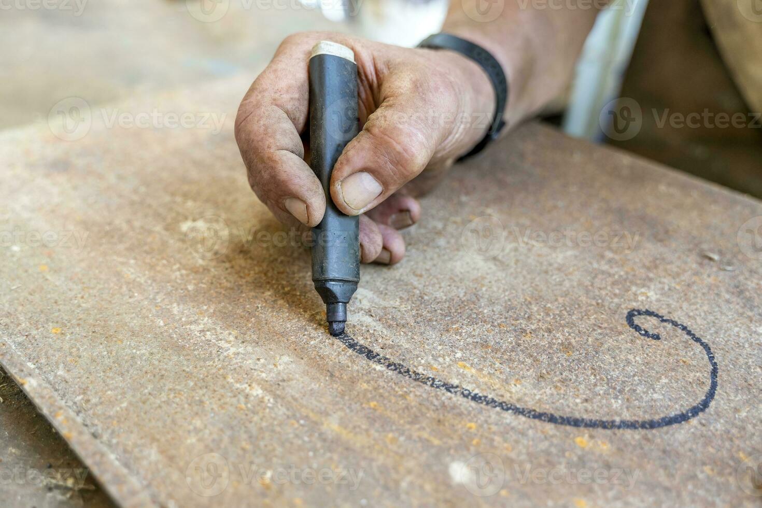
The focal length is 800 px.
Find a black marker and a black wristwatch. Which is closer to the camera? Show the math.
Black marker: at (323, 159), depth: about 29.8 cm
Black wristwatch: at (490, 71), depth: about 38.1 cm
Compare the depths: 29.8 < 38.1
Closer to the camera: black marker
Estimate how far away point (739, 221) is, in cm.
37.1
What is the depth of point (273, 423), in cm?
26.2
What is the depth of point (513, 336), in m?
0.298
